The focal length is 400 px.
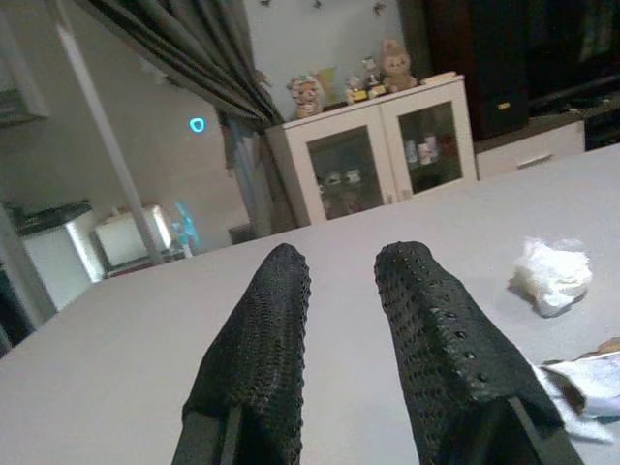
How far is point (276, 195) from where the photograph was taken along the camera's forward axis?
1423mm

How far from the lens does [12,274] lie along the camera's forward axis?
112.5 centimetres

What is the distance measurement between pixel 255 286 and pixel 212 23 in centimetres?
136.9

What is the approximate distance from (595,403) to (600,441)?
0.058ft

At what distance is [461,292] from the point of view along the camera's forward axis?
73 millimetres

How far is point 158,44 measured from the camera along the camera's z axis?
3.978 ft

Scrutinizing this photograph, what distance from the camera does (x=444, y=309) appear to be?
0.068 m

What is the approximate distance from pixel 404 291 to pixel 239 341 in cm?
3.6

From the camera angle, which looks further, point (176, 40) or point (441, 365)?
point (176, 40)

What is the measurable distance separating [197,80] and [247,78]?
165mm

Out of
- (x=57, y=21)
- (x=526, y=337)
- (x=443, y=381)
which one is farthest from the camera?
(x=57, y=21)

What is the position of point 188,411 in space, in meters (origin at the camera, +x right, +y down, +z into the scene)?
(-0.019, 0.028, 0.060)

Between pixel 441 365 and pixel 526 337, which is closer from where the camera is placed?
pixel 441 365

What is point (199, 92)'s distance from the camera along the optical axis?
4.165 ft

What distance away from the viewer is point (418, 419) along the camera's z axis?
71 mm

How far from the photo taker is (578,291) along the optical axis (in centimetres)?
29.6

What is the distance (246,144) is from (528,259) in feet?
3.983

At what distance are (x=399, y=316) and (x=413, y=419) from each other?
0.81 inches

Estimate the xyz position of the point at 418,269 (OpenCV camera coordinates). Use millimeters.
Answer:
(21, 8, 81)

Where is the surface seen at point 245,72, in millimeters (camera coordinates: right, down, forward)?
(-233, -532, 1313)

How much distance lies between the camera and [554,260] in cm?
30.4

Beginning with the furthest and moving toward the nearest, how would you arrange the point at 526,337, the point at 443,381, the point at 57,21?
the point at 57,21
the point at 526,337
the point at 443,381

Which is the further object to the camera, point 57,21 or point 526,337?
point 57,21
